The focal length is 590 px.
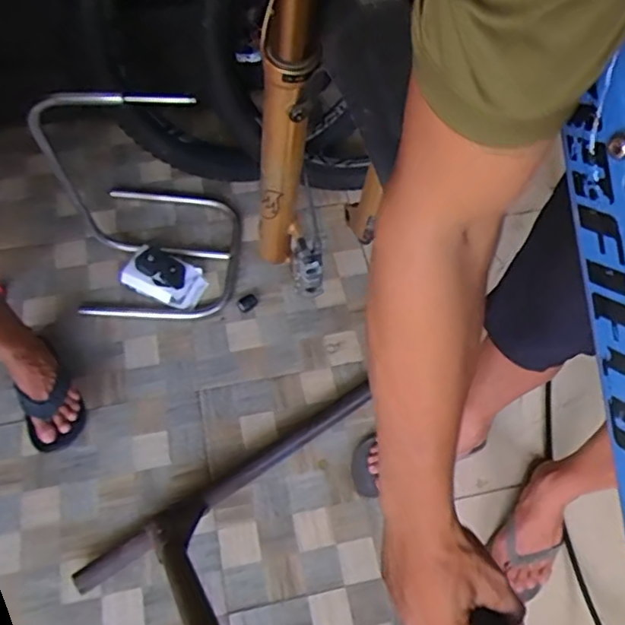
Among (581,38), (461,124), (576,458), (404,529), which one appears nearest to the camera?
(581,38)

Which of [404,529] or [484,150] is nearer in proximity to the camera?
[484,150]

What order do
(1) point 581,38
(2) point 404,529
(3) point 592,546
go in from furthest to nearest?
(3) point 592,546 > (2) point 404,529 > (1) point 581,38

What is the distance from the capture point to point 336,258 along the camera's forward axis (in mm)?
1310

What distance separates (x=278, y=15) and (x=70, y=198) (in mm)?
943

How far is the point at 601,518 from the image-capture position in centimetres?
108.6

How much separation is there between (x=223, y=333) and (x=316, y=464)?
1.054 feet

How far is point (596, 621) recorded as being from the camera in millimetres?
1012

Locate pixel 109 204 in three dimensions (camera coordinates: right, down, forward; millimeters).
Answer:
(-457, -243, 1332)

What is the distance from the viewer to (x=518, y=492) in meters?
1.10

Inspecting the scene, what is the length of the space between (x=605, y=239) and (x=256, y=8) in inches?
42.34

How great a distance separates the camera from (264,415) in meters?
1.14

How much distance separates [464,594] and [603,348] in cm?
22.4

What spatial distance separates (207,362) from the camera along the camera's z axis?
1176 mm

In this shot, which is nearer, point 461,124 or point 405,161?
point 461,124

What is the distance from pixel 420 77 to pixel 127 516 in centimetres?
96.5

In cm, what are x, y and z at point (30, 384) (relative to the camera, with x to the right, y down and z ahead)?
(-50.2, 12.8, 105.4)

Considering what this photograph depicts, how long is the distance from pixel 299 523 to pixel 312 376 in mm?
282

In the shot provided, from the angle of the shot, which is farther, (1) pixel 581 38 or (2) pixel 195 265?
(2) pixel 195 265

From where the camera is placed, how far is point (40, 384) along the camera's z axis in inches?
41.69

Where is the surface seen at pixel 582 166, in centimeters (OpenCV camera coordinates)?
(14.5, -7.9, 31.9)

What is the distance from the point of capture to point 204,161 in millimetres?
1283

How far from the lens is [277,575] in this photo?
1.01 metres
